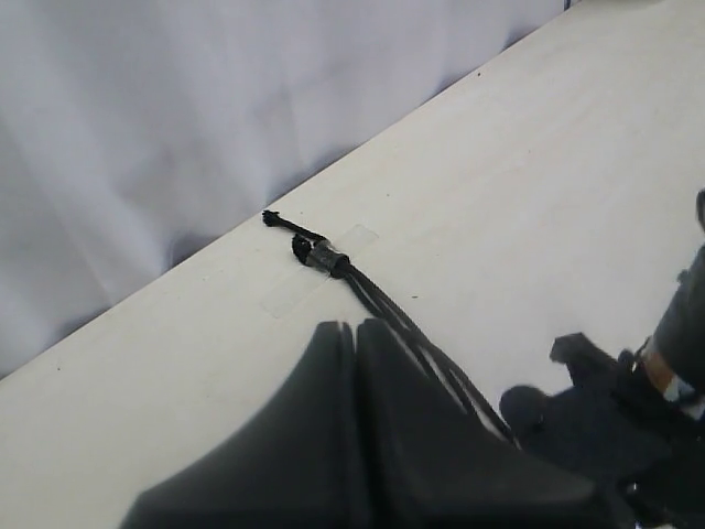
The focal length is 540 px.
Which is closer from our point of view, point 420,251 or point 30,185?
point 30,185

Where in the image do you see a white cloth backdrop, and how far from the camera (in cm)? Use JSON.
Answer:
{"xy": [165, 111], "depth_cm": 47.6}

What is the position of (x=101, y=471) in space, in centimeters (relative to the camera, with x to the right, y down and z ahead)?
(-19.1, 17.8, 42.1)

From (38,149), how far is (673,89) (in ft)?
2.386

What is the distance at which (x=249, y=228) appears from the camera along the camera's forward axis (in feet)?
1.949

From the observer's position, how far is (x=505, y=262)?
0.525 meters

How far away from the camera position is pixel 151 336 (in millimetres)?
504

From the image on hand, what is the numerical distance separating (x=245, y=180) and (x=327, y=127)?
4.73 inches

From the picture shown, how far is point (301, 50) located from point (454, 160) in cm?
22.0

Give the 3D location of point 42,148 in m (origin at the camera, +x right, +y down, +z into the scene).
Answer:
(-0.236, -0.070, 0.420)

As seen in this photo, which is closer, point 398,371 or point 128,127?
point 398,371

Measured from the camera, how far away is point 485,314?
1.592 ft

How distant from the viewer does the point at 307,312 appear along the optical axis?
1.665 ft

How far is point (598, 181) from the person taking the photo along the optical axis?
596mm

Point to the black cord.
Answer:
(321, 255)

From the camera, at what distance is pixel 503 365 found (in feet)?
1.472

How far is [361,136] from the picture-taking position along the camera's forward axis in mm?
682

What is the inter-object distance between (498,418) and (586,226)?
235mm

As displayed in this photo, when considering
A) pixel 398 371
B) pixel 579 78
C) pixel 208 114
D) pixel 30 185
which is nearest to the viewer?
pixel 398 371
